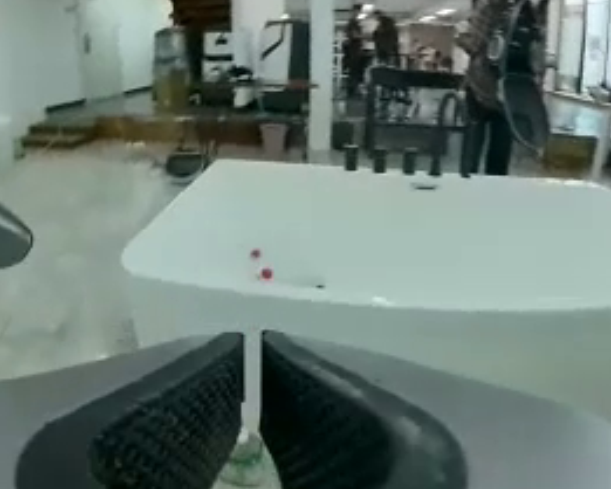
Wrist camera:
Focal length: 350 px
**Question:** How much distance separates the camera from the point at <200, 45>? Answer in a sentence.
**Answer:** The camera sees the point at <200, 45> at a depth of 435 centimetres.

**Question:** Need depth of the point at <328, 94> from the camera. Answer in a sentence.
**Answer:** Along the camera's viewing axis, the point at <328, 94> is 353 centimetres out.

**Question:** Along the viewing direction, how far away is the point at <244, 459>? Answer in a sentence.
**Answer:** In this image, the depth of the point at <244, 459> is roughly 81 centimetres.

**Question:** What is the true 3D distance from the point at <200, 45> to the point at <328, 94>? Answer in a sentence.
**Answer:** The point at <200, 45> and the point at <328, 94> sit about 230 centimetres from each other.

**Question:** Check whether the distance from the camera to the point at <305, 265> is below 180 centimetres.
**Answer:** yes

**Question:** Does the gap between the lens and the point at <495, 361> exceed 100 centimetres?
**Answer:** no

